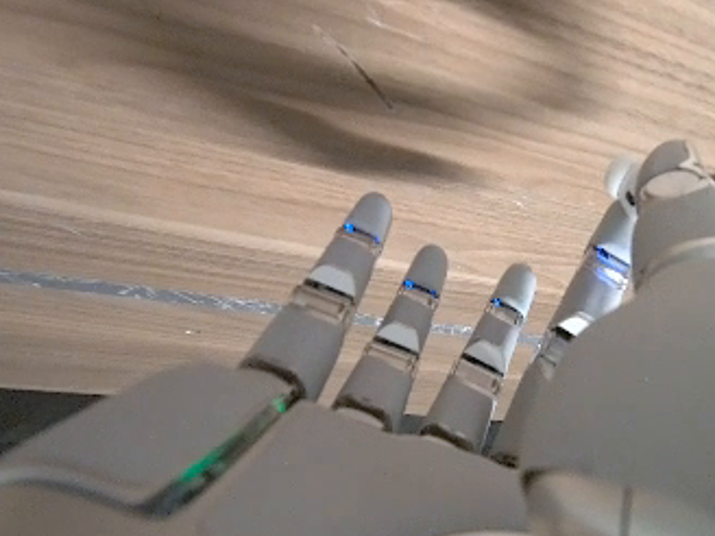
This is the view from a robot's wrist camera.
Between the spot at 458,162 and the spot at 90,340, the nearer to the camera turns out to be the spot at 458,162.
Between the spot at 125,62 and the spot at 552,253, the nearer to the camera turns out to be the spot at 125,62.
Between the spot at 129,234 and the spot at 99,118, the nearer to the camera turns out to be the spot at 99,118.
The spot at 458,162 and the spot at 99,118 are 13.5 centimeters apart.
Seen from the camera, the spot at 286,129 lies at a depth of 20.5 centimeters.
